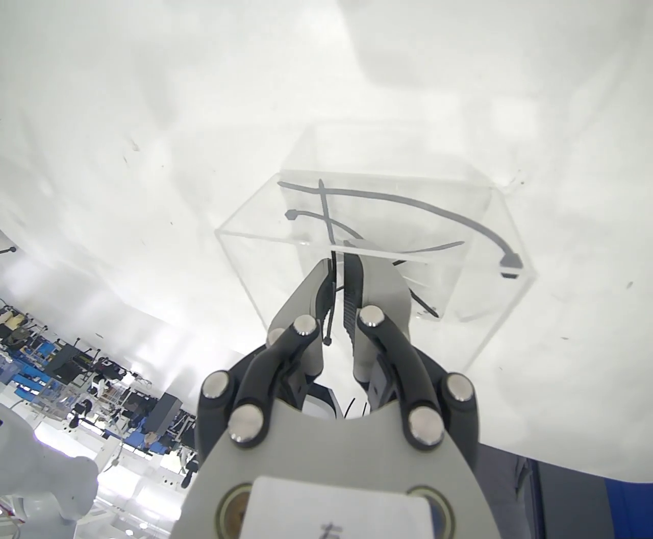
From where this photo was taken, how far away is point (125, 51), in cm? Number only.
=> 8.1
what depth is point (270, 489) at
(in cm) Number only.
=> 4.5
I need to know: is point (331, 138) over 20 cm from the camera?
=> no
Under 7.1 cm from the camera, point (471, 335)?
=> no
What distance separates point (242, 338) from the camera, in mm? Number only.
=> 235
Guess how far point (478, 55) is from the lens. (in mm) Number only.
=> 60
